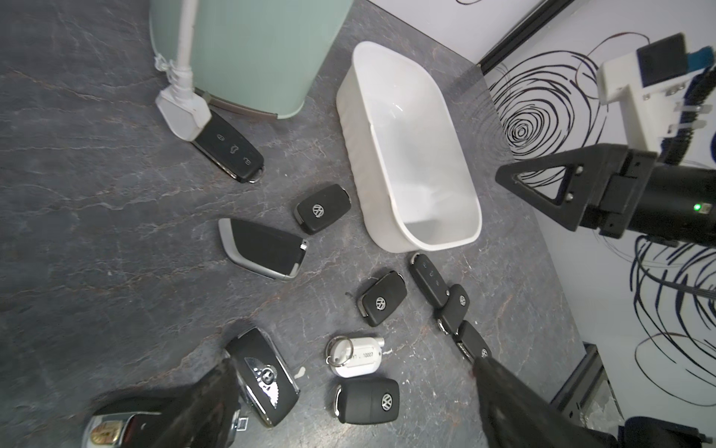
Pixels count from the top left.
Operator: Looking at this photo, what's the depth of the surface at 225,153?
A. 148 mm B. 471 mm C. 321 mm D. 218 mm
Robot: D. 218 mm
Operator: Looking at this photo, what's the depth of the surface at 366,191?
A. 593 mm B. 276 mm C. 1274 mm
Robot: B. 276 mm
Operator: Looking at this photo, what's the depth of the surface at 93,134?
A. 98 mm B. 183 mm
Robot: B. 183 mm
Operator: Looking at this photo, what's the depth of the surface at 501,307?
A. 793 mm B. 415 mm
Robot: B. 415 mm
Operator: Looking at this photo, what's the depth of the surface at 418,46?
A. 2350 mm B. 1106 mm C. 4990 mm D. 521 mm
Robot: D. 521 mm
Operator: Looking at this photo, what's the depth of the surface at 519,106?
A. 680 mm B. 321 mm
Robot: A. 680 mm
